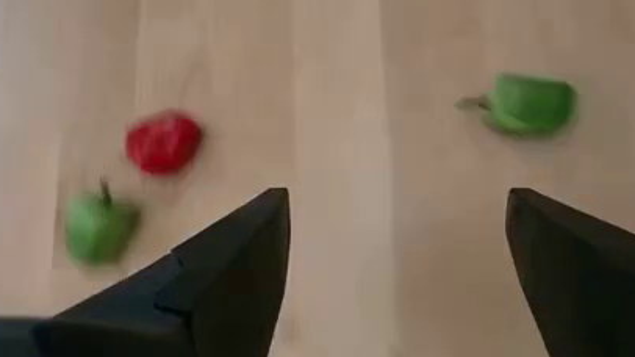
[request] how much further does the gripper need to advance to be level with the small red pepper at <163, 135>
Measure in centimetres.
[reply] around 13.9 cm
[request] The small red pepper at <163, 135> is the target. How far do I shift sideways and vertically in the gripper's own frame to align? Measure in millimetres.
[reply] left: 107 mm, then down: 32 mm
